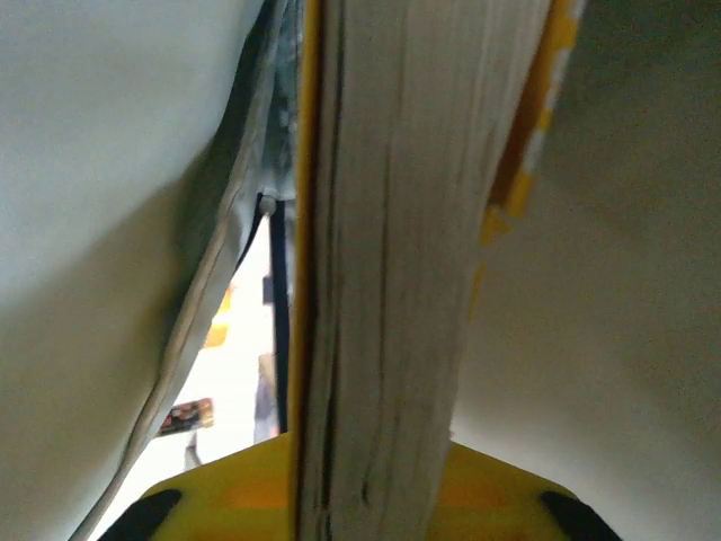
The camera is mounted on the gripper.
In this picture, how far from the camera is the yellow book at pixel (393, 225)? Give it in m. Roughly is fine. Return JSON.

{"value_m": 0.05}

Which object lies further away from the lens, the point at (451, 209) or the point at (233, 408)? Return JSON.

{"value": "point at (233, 408)"}

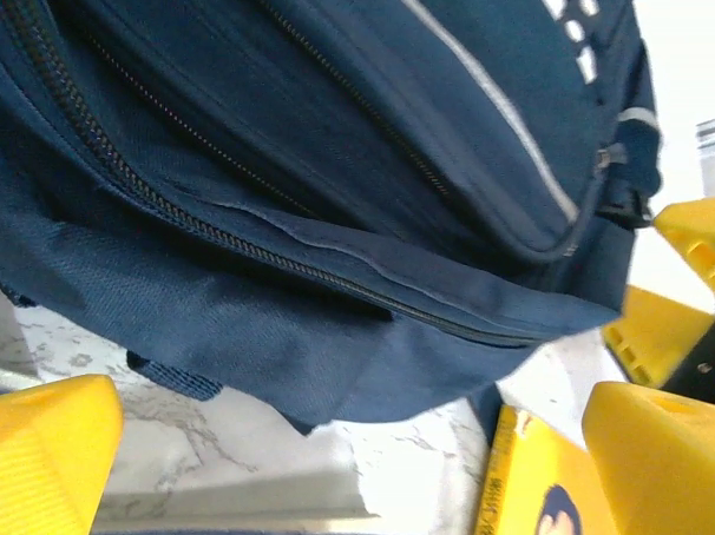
In this picture, how far from the camera is the bag at pixel (327, 191)? Give it in m. Roughly is fine. Return JSON.

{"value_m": 0.13}

Which object lies further away from the lens, the point at (379, 65) or the point at (631, 251)? Return JSON.

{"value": "point at (631, 251)"}

